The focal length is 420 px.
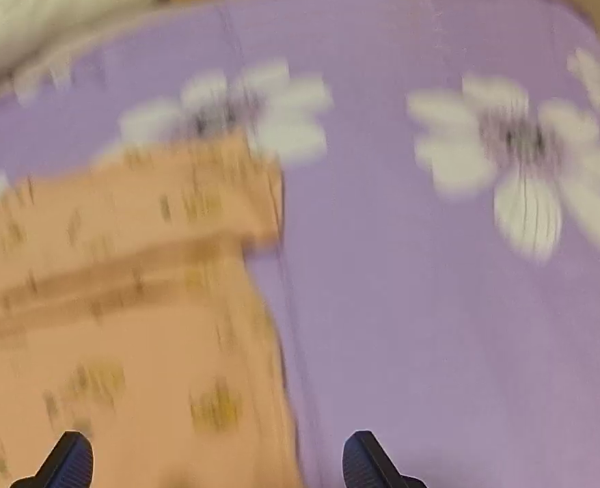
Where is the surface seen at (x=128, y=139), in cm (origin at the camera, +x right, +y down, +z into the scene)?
(-17.0, -11.4, 40.3)

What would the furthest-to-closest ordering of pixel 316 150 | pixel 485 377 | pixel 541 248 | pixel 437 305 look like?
pixel 316 150 → pixel 541 248 → pixel 437 305 → pixel 485 377

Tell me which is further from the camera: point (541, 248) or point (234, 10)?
point (234, 10)

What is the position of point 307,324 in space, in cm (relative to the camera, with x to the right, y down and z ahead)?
(0.4, 4.2, 22.0)

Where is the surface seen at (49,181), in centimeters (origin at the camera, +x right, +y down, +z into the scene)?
(-24.5, -7.3, 36.9)

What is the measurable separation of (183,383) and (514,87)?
0.469 m

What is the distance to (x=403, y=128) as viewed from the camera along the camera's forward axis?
14.22 inches

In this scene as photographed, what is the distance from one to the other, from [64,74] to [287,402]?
0.615 m

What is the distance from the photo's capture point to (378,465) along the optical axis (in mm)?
82

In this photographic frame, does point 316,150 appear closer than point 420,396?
No

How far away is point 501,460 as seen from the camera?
0.159 meters

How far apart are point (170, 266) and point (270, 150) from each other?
0.469ft

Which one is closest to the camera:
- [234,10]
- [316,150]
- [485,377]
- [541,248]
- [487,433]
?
[487,433]

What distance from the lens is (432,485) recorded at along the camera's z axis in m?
0.154

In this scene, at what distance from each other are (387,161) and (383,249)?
0.097m

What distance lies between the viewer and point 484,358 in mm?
198

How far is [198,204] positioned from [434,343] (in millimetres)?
179

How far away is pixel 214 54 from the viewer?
0.521m

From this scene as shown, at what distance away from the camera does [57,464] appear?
0.076 meters

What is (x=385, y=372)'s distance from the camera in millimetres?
197

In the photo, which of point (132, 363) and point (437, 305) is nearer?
point (132, 363)

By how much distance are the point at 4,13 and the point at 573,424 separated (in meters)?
0.811

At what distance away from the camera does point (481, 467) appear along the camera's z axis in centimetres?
15.8
